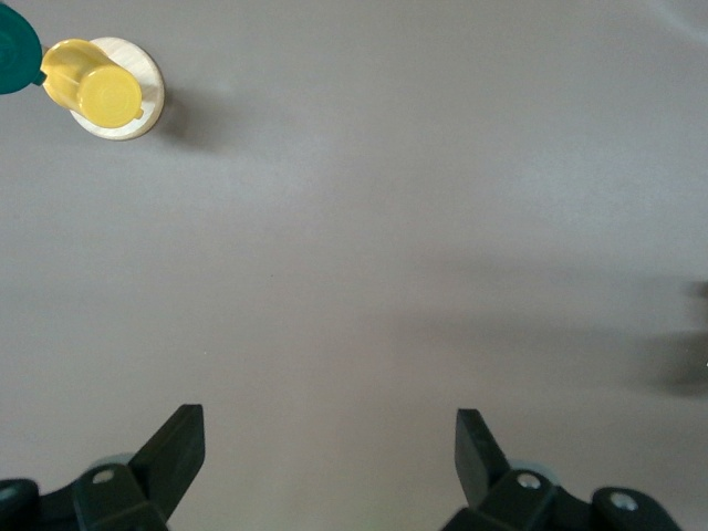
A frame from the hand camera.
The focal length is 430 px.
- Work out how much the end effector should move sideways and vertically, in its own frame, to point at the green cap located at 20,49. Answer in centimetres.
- It's 24 centimetres to the left and 21 centimetres up in the gripper's frame.
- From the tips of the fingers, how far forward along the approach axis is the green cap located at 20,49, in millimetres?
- 177 millimetres from the fingertips.
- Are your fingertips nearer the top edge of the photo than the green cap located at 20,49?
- No.
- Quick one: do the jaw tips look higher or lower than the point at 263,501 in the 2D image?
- In the 2D image, the jaw tips appear higher than the point at 263,501.
